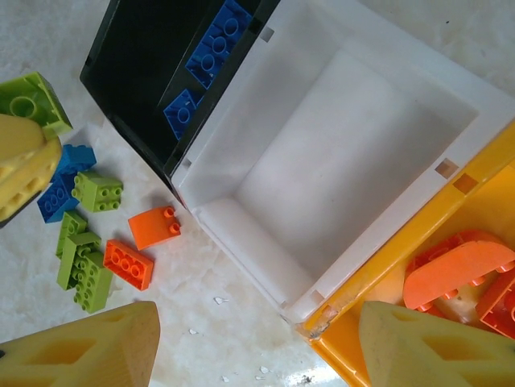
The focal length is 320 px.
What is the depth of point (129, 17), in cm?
23.7
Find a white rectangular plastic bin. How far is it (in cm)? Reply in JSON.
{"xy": [317, 153], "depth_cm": 24.0}
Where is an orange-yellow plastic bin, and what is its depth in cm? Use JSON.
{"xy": [491, 189], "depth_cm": 18.8}
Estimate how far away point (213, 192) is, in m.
0.241
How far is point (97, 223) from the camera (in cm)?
37.4
